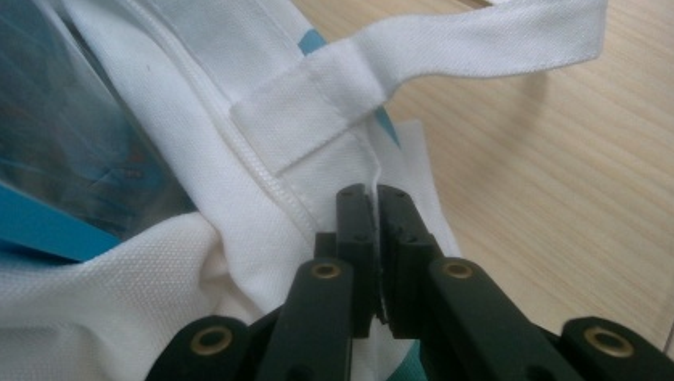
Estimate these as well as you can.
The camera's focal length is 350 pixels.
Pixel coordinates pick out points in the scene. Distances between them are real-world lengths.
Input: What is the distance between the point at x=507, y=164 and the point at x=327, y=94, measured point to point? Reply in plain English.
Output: 8.8 cm or so.
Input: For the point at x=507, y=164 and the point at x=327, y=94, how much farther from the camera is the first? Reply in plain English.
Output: It's 3.5 cm farther away.
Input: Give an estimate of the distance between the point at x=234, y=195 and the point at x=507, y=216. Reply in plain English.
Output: Estimated: 10.8 cm.
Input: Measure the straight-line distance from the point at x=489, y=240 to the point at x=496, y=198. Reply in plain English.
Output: They're about 1.9 cm apart.
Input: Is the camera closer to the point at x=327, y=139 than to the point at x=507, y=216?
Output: yes
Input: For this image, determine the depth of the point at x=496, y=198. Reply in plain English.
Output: I'd say 14.6 cm.
